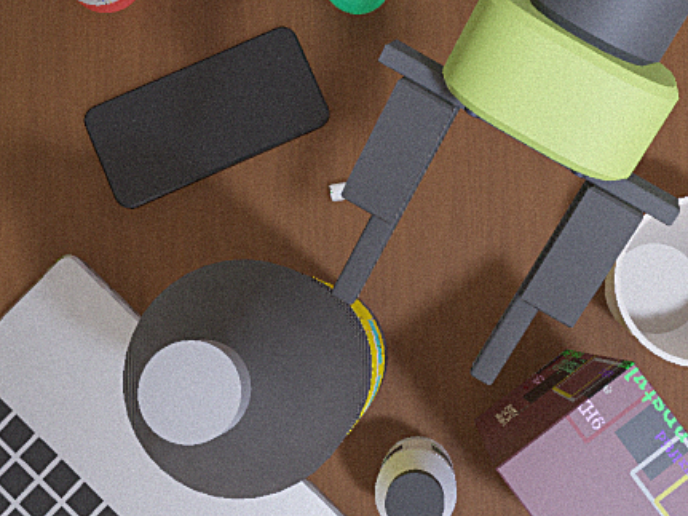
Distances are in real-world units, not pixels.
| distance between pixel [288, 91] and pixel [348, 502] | 251mm. |
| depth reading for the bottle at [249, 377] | 306mm. |
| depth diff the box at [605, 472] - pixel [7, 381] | -218mm. |
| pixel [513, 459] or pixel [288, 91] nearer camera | Pixel [513, 459]. |
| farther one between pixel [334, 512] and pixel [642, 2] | Pixel [334, 512]. |
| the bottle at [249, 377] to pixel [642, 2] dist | 160mm. |
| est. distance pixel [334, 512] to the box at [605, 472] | 233mm. |
